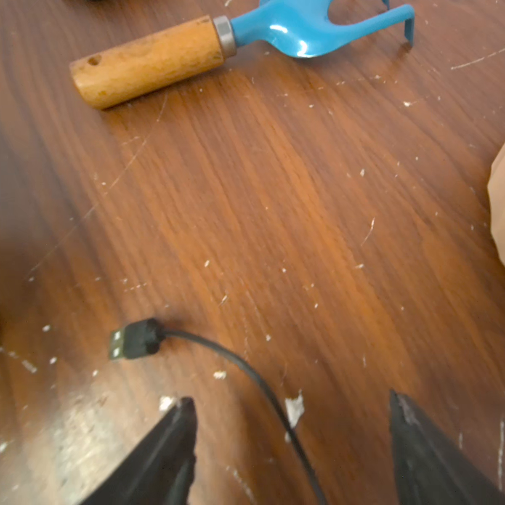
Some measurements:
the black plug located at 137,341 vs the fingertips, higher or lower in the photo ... Higher
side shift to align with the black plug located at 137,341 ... Left: 6.1 cm
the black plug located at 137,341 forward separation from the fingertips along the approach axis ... 2.6 cm
